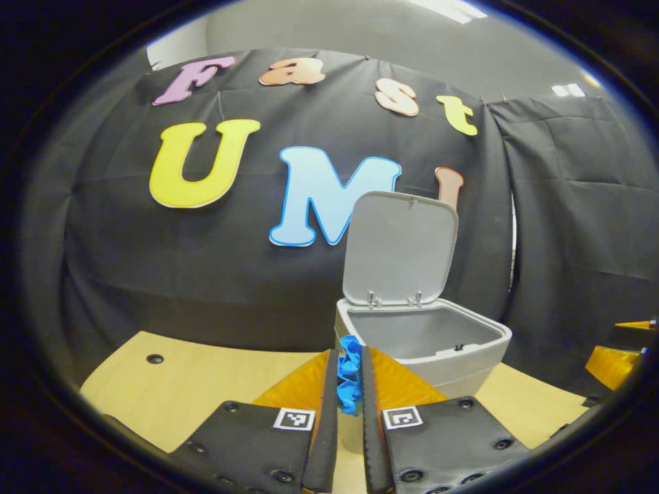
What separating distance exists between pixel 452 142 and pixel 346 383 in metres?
0.912

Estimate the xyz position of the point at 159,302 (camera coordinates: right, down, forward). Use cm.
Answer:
(-53.5, 19.2, 51.5)

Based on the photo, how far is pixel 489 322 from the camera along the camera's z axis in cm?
24.9

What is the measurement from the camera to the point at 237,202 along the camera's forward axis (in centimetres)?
56.0

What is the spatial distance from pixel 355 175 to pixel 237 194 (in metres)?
0.346

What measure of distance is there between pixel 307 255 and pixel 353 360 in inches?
20.16

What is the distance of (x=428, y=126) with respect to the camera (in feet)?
2.090

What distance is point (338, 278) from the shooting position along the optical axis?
0.658m

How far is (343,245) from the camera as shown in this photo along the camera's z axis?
651 millimetres

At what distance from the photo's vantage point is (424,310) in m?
0.372

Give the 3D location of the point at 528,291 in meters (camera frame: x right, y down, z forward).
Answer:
(0.732, 0.184, 0.551)

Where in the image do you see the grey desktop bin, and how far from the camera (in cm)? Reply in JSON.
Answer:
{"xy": [456, 363], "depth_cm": 17.5}

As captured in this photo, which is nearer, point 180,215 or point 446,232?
point 446,232

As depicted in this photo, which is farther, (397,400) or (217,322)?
(217,322)

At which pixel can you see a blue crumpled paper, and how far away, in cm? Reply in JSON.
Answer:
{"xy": [350, 377], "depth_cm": 10.9}

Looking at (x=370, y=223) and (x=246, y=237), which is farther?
(x=246, y=237)

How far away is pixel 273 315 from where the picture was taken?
616mm

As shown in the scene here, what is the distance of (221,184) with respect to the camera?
0.541 m

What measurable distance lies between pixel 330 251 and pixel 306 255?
0.238ft
